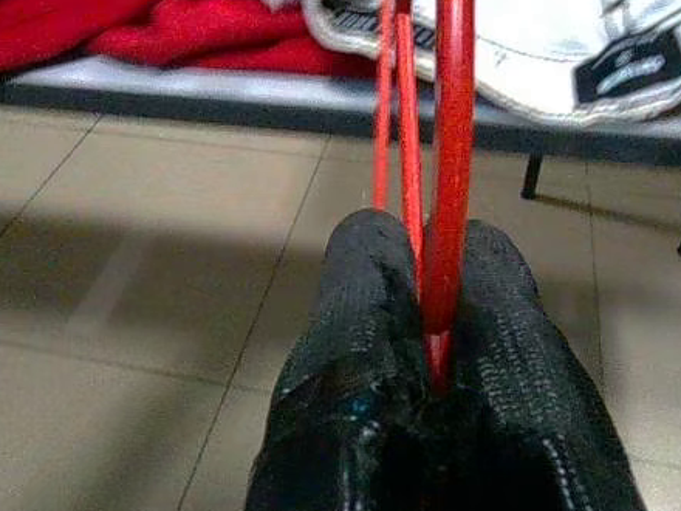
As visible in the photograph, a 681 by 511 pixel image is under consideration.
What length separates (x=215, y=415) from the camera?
0.93 meters

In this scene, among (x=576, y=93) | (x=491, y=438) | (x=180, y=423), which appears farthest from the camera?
(x=180, y=423)

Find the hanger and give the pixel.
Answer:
(452,73)

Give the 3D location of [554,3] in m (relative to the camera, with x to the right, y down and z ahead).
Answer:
(0.081, -0.095, 0.227)

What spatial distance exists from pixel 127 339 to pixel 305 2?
2.990 feet

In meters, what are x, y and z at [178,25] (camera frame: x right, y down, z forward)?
(-0.065, -0.092, 0.248)

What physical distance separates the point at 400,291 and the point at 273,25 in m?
0.20

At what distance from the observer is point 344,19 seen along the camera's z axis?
0.731 ft

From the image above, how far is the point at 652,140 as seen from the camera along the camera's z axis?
0.693 ft

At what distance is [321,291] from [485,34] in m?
0.18

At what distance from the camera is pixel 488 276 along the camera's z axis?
72 mm

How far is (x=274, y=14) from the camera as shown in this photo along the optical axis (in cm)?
24.8

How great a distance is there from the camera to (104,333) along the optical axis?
41.30 inches

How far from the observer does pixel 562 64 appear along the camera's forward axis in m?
0.22

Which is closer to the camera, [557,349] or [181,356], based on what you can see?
[557,349]

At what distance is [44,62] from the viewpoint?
263 millimetres

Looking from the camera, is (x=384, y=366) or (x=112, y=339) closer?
(x=384, y=366)
